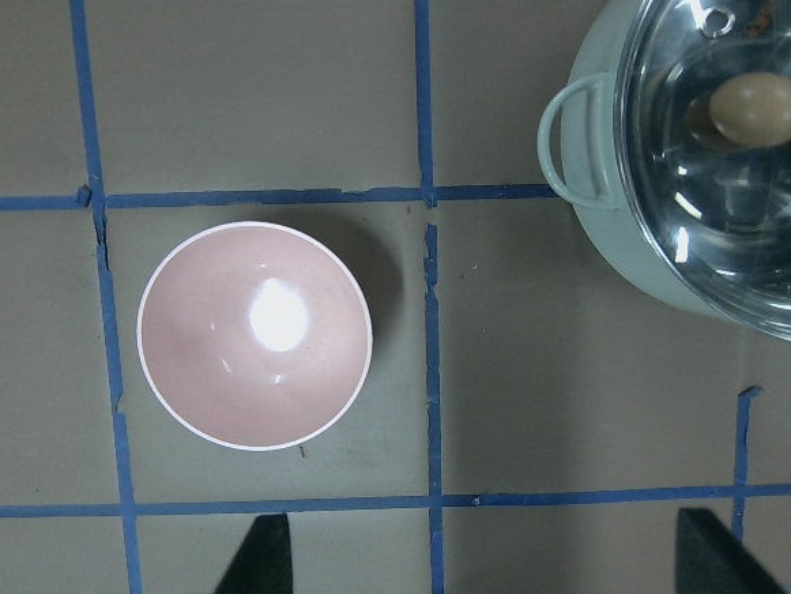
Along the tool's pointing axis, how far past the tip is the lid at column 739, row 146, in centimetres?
18.8 centimetres

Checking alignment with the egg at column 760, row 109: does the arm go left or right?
right

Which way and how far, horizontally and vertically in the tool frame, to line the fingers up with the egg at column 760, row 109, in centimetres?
right: 14.7 centimetres; up: 13.4 centimetres

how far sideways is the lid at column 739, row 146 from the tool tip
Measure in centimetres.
right: 15.3 centimetres

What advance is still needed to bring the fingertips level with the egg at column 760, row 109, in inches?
6.2 inches

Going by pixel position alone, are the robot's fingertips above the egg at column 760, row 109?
no

